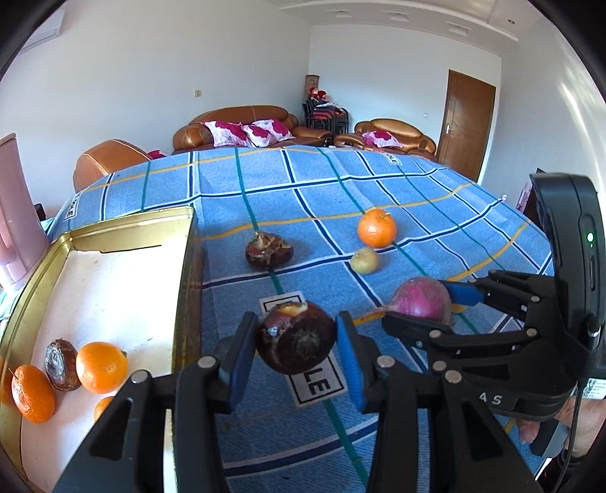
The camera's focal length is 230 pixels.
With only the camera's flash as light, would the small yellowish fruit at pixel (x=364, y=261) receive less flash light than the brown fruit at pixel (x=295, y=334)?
yes
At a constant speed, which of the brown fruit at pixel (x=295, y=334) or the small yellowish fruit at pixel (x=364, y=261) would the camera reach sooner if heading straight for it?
the brown fruit
